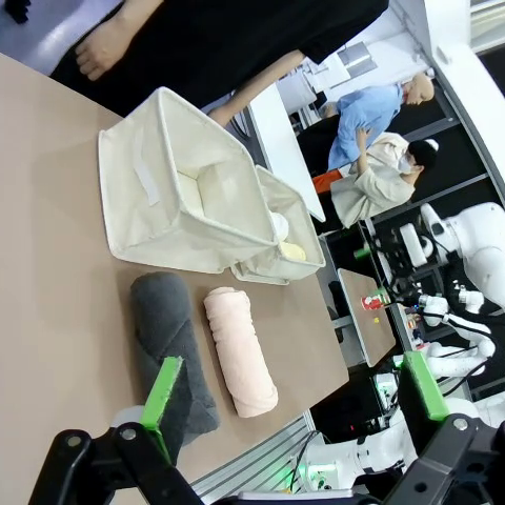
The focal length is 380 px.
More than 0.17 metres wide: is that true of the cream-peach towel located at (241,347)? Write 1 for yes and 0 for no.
0
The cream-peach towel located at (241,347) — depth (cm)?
about 58.7 centimetres
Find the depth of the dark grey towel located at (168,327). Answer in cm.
about 43.6 centimetres
